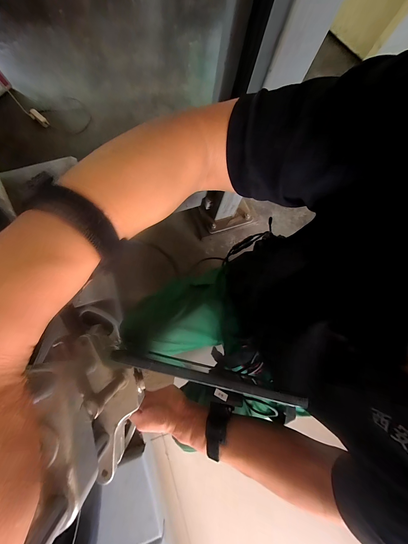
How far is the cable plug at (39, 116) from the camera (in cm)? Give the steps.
Opposite edges: (29, 110), (49, 126)
Actual span: about 14.2 cm
Span in the image = sqrt((49 - 29)^2 + (126 - 110)^2) = 26 px
Focal length: about 210 px
Distance = focal length * actual span / span in the image = 210 * 14.2 / 26 = 114.7 cm
